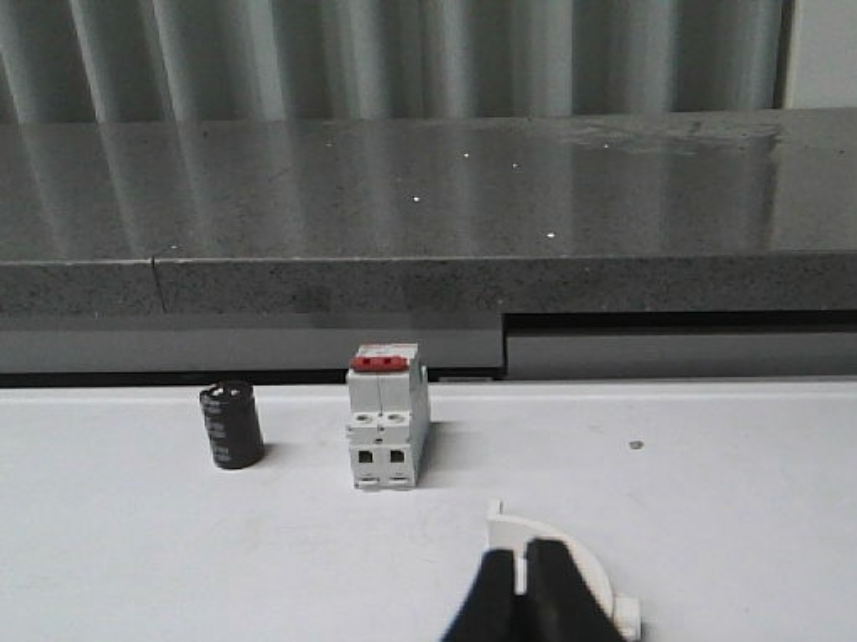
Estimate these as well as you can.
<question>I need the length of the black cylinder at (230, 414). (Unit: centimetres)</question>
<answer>About 5.1 centimetres.</answer>
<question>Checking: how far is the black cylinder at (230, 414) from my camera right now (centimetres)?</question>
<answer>About 48.1 centimetres.</answer>
